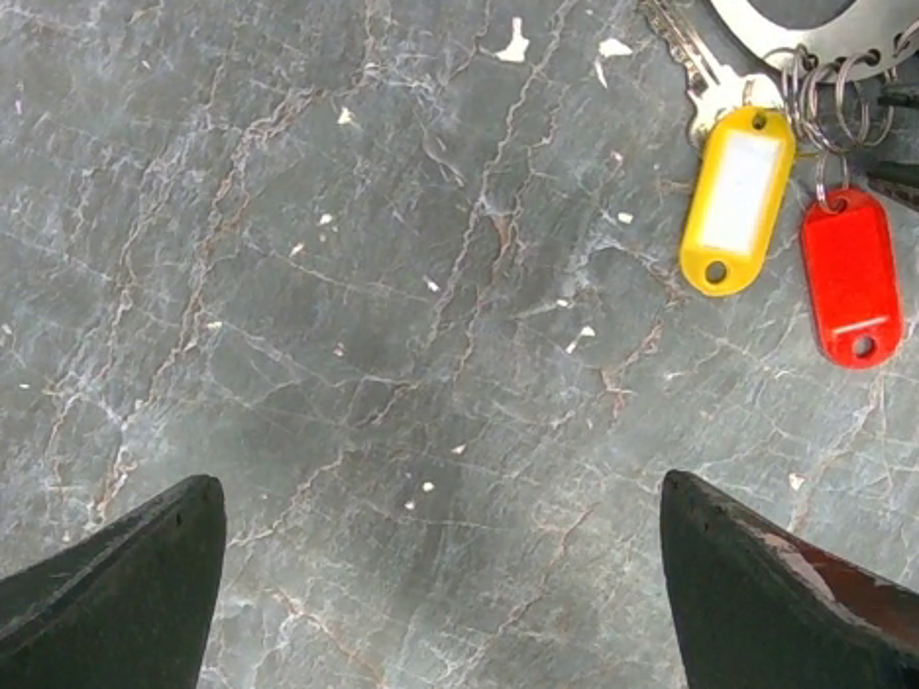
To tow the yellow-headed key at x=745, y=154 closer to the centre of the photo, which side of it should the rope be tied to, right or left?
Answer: left
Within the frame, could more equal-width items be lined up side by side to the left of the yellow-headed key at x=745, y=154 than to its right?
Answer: yes
